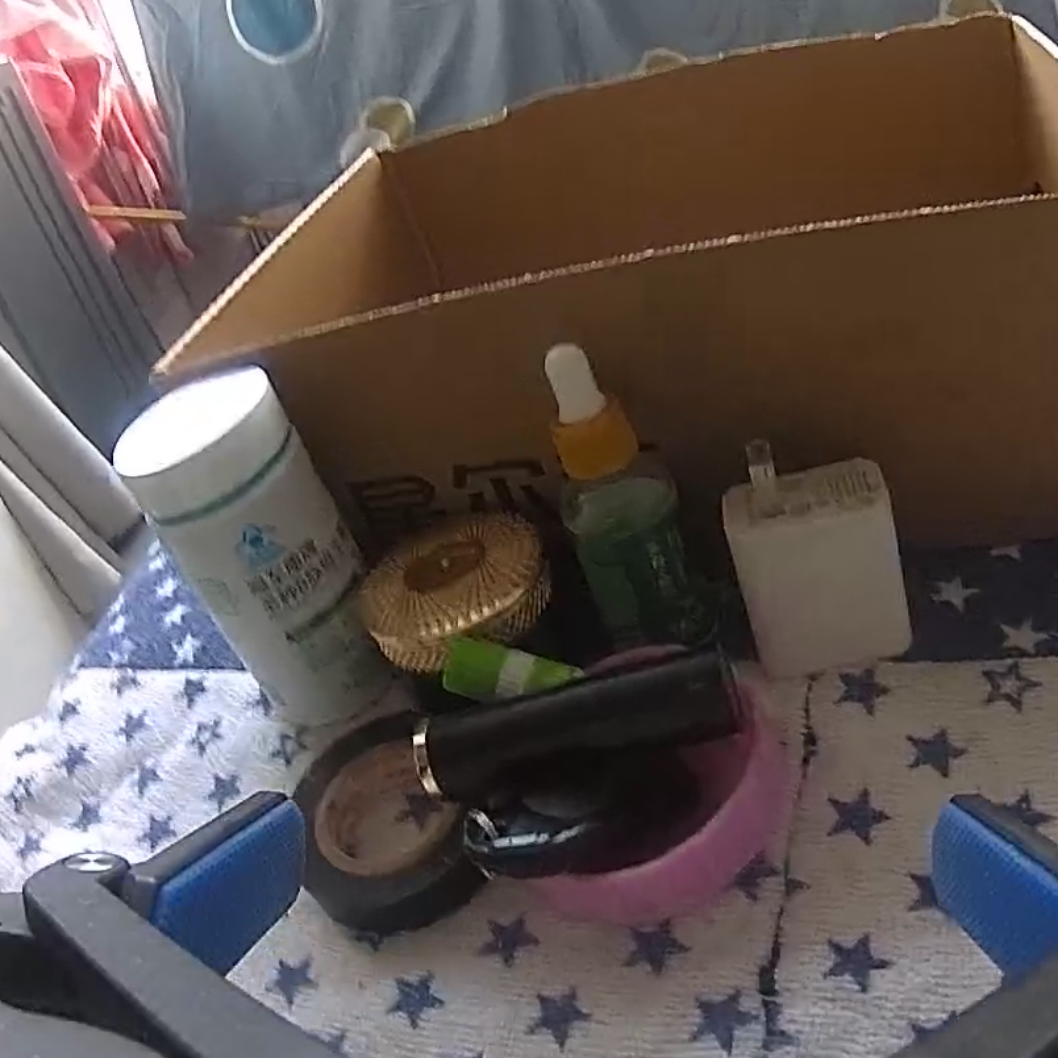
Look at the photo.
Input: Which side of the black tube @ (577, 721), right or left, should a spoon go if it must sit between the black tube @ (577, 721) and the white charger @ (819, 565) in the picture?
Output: right
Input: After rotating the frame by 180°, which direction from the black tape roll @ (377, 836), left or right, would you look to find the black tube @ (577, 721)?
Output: left
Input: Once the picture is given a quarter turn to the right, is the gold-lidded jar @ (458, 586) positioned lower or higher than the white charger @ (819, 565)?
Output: higher
